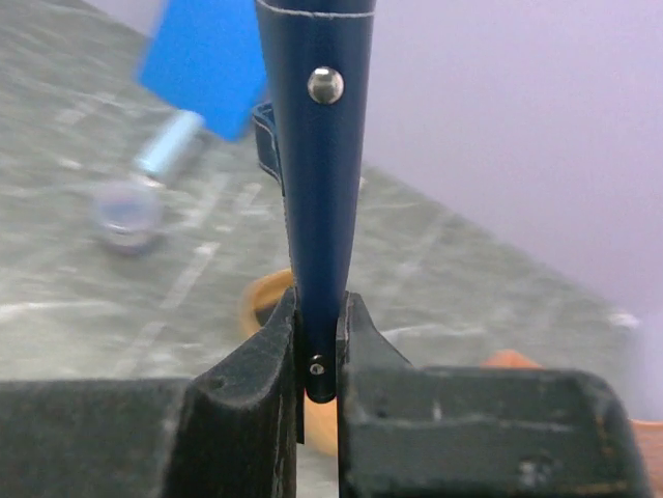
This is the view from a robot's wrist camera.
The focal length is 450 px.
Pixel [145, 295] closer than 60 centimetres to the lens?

Yes.

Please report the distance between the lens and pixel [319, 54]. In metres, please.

0.084

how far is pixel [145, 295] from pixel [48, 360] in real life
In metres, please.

0.100

